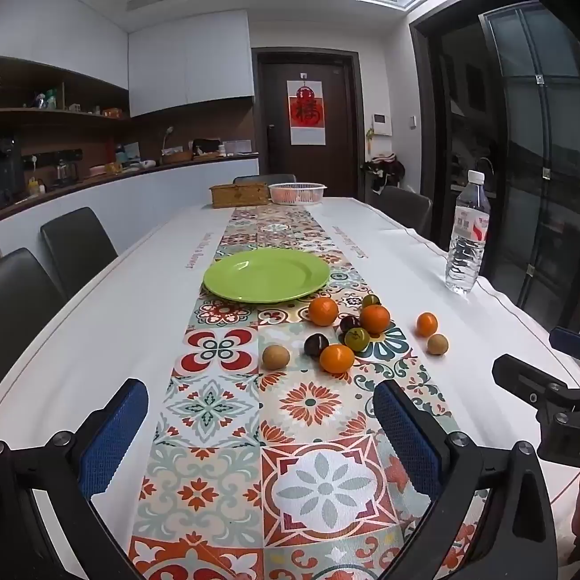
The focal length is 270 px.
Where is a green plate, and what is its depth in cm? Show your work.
Pixel: (264, 275)
Opposite edges: (204, 275), (329, 275)
Size in the image = 329 − 204 = 125 px
Real size ≈ 21.6 cm
Distance = focal length × real size / size in the image = 270 × 21.6 / 125 = 46.7 cm
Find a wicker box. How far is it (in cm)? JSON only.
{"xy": [245, 194], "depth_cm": 114.8}
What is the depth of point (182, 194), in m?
2.015
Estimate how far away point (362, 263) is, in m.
0.532
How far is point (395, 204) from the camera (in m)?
0.892
